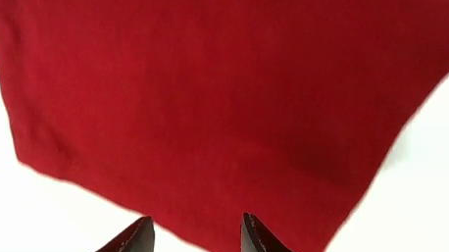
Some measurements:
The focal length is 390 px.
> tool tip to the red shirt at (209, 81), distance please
The red shirt at (209, 81) lies roughly 2.6 inches from the fingertips.
